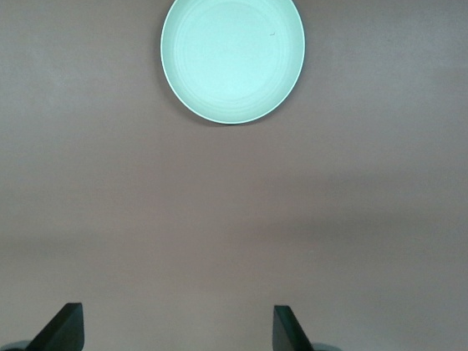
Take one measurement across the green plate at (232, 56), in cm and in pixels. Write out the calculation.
Real span: about 23.1 cm
Edges: (160, 58), (304, 58)
Span in the image = 304 - 160 = 144 px
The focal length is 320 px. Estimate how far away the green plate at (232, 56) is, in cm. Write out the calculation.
Depth = focal length * real span / span in the image = 320 * 23.1 / 144 = 51.3 cm
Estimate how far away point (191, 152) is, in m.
0.569
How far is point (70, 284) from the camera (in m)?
0.631
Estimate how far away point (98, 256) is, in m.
0.617
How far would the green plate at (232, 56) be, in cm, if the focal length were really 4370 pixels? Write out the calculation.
Depth = focal length * real span / span in the image = 4370 * 23.1 / 144 = 701.0 cm
